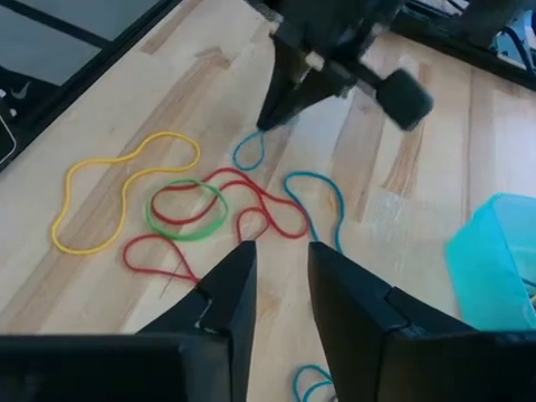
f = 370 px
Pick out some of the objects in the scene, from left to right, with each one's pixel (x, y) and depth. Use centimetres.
- green rubber band: [204, 232], 27.8 cm
- red rubber band: [245, 180], 31.2 cm
- black plastic object: [319, 47], 26.9 cm

